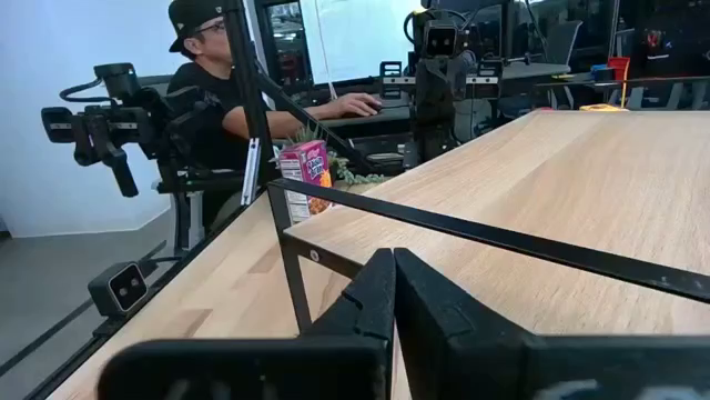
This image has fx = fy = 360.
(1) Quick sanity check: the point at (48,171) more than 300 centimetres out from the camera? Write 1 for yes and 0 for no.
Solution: 0
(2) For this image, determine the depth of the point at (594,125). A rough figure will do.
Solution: Maybe 37 centimetres.
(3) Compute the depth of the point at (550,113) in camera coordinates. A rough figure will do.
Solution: 44 centimetres from the camera.
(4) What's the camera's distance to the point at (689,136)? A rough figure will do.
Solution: Approximately 29 centimetres.
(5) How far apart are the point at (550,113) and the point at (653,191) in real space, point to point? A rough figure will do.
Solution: About 26 centimetres apart.
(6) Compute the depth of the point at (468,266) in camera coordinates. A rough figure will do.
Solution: It's roughly 15 centimetres from the lens.
